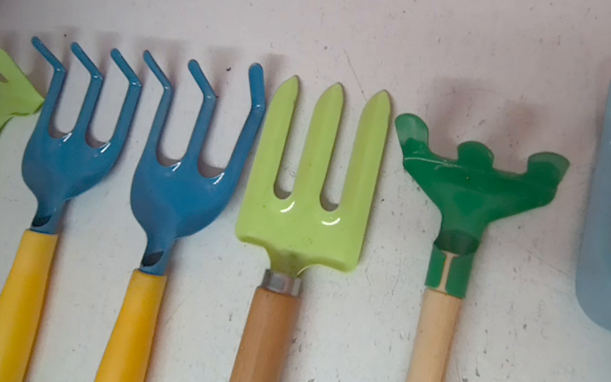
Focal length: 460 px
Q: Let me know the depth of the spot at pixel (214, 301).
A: 10.3 in
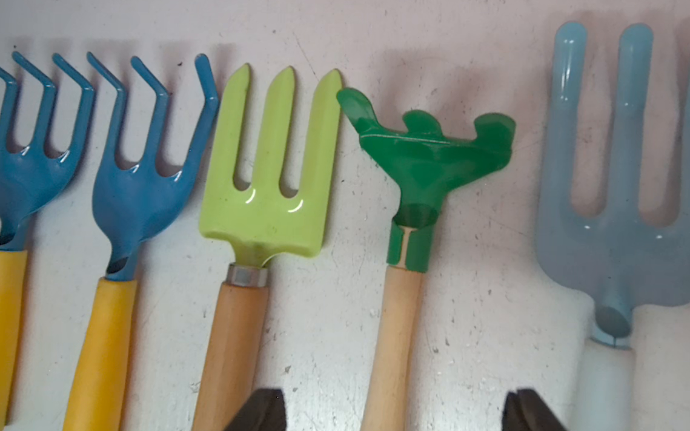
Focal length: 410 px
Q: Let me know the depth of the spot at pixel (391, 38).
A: 7.8 in
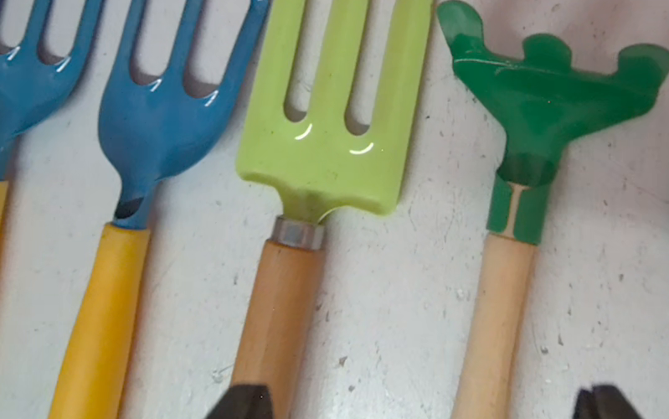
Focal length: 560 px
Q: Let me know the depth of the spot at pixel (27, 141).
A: 11.7 in
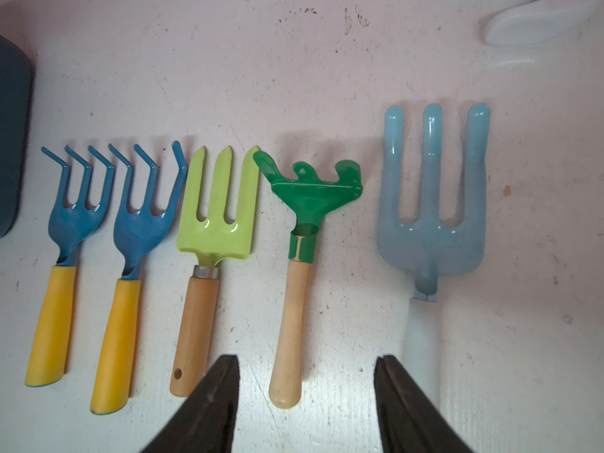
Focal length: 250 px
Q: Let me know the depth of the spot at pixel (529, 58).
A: 6.4 in
